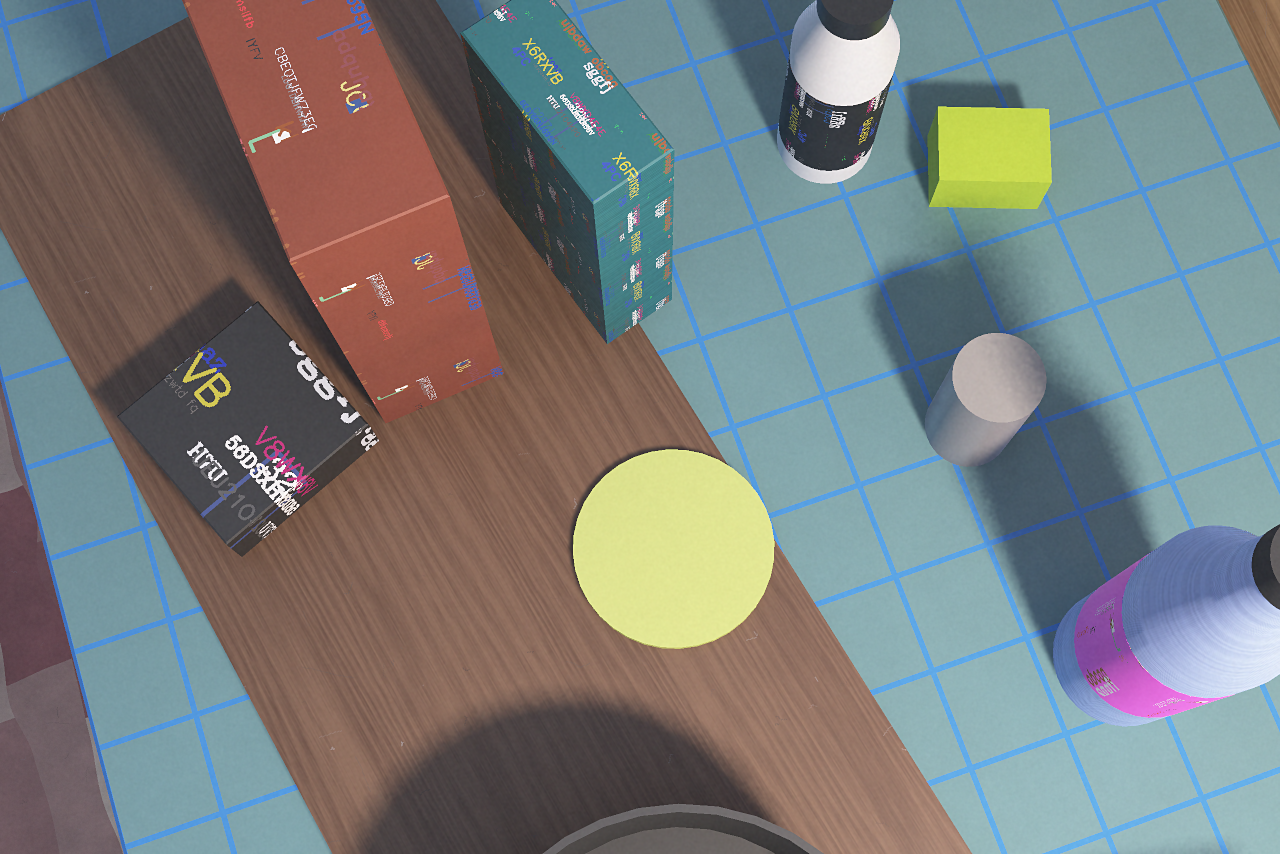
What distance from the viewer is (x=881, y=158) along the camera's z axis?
80.5 cm

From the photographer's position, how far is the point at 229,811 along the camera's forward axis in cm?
73.0

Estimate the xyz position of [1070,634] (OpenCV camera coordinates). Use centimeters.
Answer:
(18.1, 8.7, 71.3)

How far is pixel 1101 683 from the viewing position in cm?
68.3

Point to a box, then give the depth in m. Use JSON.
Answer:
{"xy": [248, 429], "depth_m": 0.741}

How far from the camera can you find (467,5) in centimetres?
82.9

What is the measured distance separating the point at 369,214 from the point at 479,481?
21.4 cm

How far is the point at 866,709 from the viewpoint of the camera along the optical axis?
735mm

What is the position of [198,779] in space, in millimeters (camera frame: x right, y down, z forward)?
(-191, 152, 733)

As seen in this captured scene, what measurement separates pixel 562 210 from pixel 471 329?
2.62 inches

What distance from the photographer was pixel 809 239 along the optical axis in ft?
2.608

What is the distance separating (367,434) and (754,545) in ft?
0.584

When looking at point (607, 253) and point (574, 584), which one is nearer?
point (607, 253)

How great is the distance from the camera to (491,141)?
72.0 centimetres

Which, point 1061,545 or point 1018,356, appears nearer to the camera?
point 1018,356

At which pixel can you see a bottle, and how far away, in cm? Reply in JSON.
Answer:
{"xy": [836, 87], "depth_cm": 70.8}

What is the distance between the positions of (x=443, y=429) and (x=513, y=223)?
104 mm

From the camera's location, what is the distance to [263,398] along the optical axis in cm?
74.4

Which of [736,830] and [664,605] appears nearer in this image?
[736,830]
